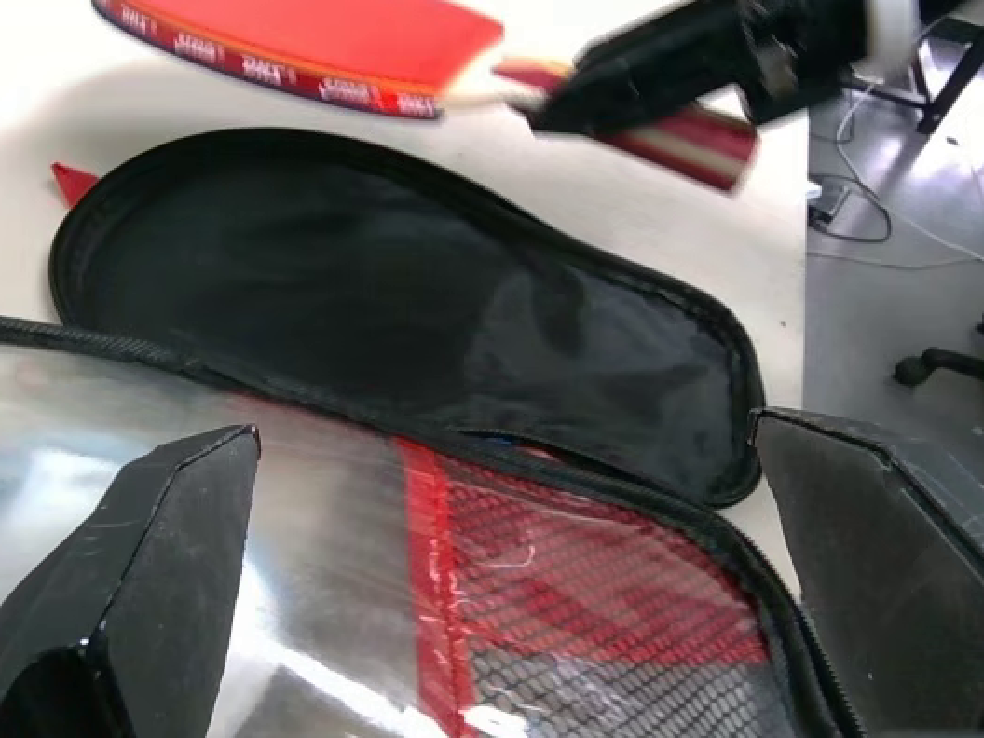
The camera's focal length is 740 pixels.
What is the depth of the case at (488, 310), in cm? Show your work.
Physical size ~ 25.7 cm
Edge pixels: (85, 196), (761, 388)
Size in the image = sqrt((761 - 85)**2 + (388 - 196)**2) = 703 px
Depth = focal length * physical size / size in the image = 740 * 25.7 / 703 = 27.1 cm
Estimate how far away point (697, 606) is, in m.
0.195
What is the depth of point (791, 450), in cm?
9.8
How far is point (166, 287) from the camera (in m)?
0.258
